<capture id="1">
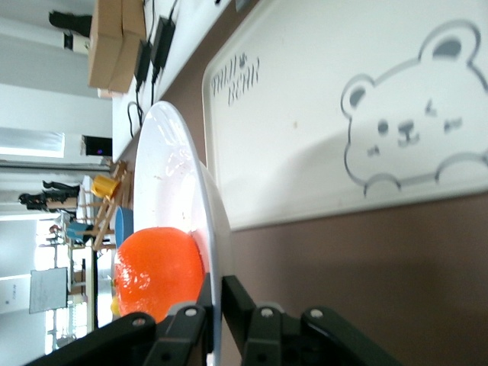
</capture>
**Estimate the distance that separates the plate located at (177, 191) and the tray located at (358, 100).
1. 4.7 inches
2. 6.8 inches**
2

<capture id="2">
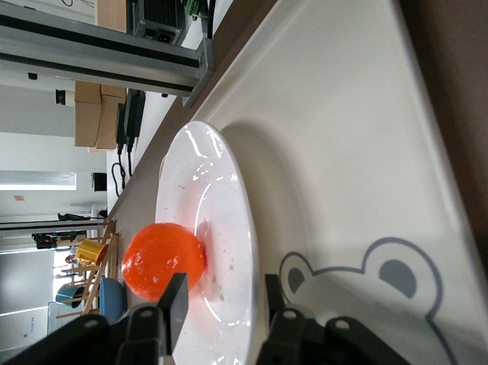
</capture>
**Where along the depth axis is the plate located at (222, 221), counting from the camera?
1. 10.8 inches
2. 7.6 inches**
1

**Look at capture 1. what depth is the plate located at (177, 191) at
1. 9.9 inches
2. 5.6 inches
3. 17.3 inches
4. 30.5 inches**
1

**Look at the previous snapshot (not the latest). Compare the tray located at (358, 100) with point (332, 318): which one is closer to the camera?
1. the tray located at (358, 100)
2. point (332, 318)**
2

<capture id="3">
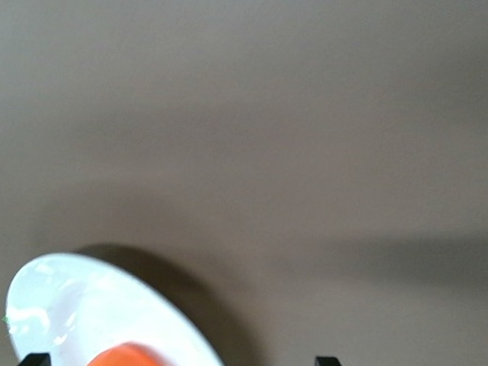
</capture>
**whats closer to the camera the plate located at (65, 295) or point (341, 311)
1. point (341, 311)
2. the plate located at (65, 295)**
1

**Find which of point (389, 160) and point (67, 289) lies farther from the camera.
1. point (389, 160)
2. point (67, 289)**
2

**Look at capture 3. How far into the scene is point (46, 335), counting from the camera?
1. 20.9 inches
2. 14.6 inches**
2

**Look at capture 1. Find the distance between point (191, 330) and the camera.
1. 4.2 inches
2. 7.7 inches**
1

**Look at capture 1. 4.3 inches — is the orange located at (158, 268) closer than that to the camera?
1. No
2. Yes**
1

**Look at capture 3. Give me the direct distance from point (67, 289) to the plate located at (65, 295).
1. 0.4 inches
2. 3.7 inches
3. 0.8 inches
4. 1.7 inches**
1

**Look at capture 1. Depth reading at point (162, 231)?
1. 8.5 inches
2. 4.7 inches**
1

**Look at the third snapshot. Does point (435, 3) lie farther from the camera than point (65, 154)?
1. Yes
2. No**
2

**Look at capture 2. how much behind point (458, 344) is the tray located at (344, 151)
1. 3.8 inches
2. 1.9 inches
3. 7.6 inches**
2

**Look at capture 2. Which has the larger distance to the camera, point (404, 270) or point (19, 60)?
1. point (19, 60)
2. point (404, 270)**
1

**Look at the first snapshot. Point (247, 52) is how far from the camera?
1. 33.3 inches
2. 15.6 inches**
2

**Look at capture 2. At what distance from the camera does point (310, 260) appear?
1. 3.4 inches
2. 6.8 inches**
2

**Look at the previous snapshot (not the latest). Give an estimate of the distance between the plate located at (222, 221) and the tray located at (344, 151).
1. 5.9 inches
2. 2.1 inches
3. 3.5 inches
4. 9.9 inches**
1

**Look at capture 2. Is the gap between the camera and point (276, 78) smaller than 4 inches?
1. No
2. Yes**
1

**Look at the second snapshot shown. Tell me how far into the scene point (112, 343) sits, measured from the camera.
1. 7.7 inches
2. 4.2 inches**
2

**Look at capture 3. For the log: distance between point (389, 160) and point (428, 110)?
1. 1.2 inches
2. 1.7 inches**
1

